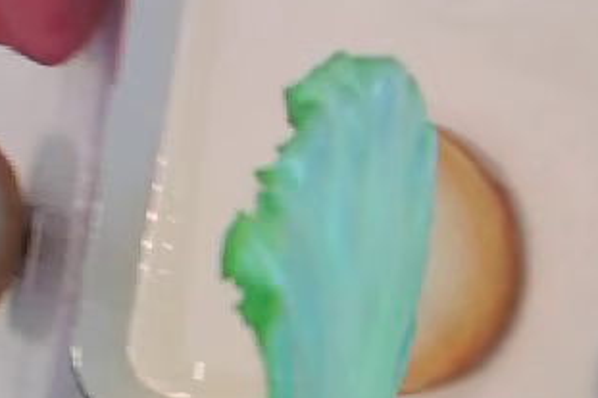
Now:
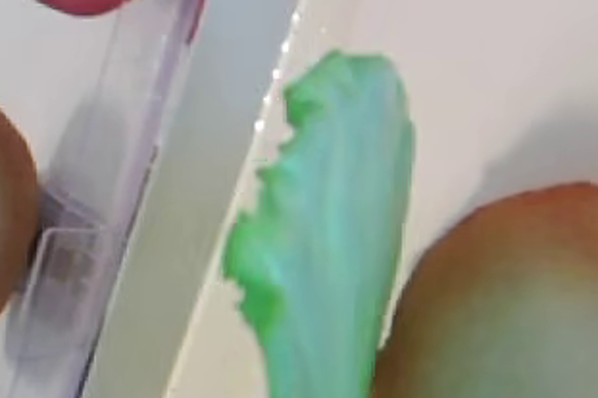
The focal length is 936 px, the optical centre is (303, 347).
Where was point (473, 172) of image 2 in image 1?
hidden
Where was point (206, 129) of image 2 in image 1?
[136, 127]
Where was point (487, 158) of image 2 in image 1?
hidden
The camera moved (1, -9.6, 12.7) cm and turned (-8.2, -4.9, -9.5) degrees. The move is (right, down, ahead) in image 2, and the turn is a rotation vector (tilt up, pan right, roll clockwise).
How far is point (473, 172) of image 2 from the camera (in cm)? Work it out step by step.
In image 1: hidden, so can't triangulate
Depth ≈ 21.7 cm
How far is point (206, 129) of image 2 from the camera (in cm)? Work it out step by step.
In image 1: (136, 127)
Lens distortion: small
With the camera's turn undone = (136, 127) rotated by (8.2, 4.9, 9.5) degrees = (263, -36)
Shift in y = -36 - 129 = -165 px
Pixels from centre = -36 - 347 = -383 px
Depth = (focal length * move down - pixels from centre * move ahead) / shift = (936 * (-9.6) - (-383) * 12.7) / (-165) = (-8985.6 - (-4864.1)) / (-165) = -4121.5 / (-165) = 25.0 cm
